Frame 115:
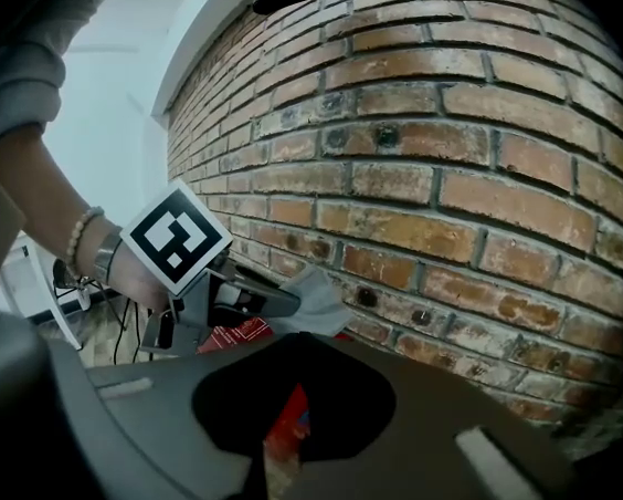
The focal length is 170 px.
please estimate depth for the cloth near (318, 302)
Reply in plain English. Roughly 21.3 cm.
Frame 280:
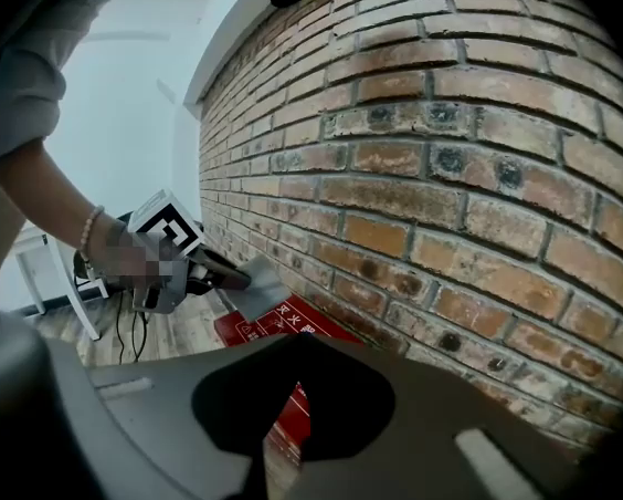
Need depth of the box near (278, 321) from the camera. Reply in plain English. It's about 32.1 cm away.
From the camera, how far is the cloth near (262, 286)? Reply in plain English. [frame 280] Maybe 28.6 cm.
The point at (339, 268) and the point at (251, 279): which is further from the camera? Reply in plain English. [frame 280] The point at (339, 268) lies farther out.
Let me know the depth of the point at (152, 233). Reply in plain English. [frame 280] It's about 13.5 cm away.
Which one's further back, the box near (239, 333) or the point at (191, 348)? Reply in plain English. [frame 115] That would be the box near (239, 333).
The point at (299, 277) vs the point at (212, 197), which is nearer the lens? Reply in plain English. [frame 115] Should be the point at (299, 277).
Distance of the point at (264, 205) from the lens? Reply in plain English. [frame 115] About 36.0 cm from the camera.
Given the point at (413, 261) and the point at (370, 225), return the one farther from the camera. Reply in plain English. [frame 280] The point at (370, 225), it's more distant.
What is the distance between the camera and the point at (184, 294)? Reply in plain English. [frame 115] Approximately 10.7 cm.
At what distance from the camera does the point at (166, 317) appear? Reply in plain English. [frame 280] Estimated at 84.6 cm.
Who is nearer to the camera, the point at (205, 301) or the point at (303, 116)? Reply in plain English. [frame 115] The point at (205, 301) sits closer.
